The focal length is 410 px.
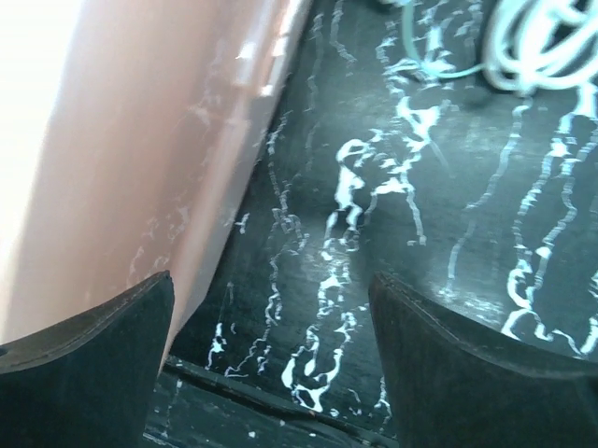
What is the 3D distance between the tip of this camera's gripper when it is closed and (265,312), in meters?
0.18

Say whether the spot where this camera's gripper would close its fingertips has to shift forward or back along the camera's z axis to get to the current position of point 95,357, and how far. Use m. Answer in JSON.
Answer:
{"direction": "back", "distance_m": 0.067}

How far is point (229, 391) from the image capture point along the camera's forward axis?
0.34m

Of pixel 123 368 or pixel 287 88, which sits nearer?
pixel 123 368

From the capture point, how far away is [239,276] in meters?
0.32

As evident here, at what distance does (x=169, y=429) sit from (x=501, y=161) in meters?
0.35

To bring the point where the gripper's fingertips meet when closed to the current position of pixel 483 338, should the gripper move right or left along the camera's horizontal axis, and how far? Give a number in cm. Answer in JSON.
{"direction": "right", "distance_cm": 5.0}

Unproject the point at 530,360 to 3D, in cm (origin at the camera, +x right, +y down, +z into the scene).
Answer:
(4.2, 2.5, 7.5)

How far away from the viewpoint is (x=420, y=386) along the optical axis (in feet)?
0.33

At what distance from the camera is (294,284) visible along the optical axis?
1.040 ft

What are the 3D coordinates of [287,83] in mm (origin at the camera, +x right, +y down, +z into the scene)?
(-9, -102, 295)

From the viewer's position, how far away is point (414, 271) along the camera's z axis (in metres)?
0.30

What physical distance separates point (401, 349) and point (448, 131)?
0.693ft

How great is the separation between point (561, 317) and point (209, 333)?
263mm

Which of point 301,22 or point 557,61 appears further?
point 301,22

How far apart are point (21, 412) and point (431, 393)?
8.0 centimetres

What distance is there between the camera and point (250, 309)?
12.82 inches

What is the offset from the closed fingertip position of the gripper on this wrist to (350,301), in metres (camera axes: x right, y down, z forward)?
(0.050, 0.038, 0.163)

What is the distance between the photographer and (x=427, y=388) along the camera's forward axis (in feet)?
0.31

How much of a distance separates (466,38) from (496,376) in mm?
267

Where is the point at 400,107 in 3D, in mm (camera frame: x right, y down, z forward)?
(70, -81, 287)

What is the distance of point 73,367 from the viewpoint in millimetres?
73

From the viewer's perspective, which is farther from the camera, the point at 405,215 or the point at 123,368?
the point at 405,215

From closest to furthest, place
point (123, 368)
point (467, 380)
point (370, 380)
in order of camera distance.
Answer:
point (467, 380) → point (123, 368) → point (370, 380)

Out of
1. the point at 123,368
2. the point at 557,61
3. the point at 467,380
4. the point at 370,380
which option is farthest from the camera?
the point at 370,380

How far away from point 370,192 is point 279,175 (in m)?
0.07

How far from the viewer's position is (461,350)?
0.08 m
